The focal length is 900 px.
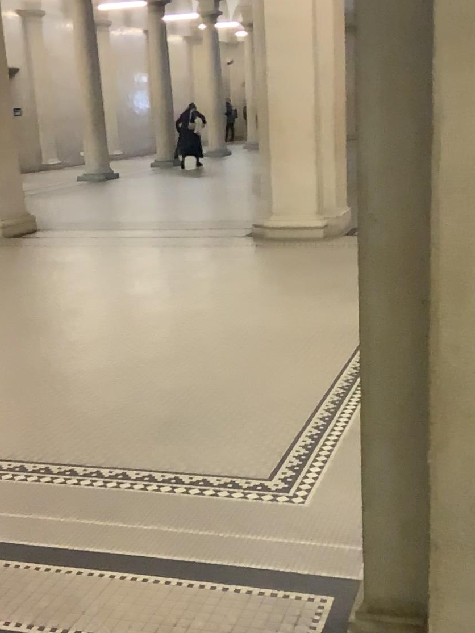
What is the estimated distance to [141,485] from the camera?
368 centimetres

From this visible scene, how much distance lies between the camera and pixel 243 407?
4525mm

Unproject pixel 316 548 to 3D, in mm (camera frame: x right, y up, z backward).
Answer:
(273, -806, -3091)

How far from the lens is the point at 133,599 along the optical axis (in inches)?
111

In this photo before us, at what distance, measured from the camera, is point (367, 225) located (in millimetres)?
2053

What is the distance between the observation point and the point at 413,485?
2.12 metres

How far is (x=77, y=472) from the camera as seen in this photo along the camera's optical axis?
3819mm

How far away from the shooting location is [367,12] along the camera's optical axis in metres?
1.99

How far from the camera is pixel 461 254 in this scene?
1781mm

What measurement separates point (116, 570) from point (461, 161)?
1919 mm

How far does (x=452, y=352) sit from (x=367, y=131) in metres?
0.55

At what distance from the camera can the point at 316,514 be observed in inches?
132

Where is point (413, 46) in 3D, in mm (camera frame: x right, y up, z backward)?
(367, 561, -1886)

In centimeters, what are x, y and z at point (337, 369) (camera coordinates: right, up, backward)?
(55, -29, -493)
